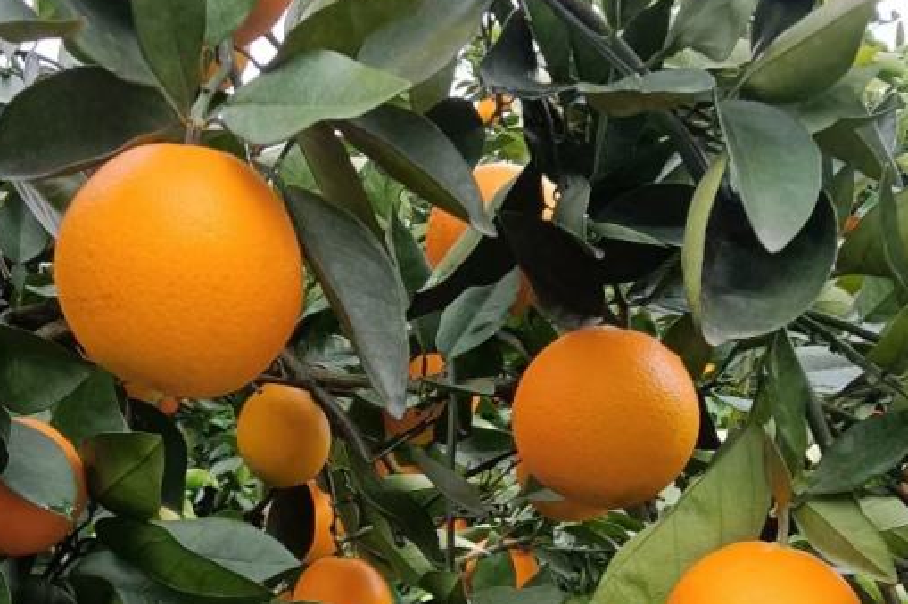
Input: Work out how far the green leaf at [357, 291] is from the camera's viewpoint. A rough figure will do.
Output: 609 mm or so.
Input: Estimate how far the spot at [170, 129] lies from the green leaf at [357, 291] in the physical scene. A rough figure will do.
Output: 81 mm or so.
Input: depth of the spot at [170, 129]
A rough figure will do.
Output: 590 mm or so.
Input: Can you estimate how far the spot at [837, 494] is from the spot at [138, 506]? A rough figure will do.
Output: Close to 314 mm.
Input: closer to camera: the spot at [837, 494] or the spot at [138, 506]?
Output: Going with the spot at [837, 494].
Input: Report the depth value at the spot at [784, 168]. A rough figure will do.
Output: 584 mm from the camera.
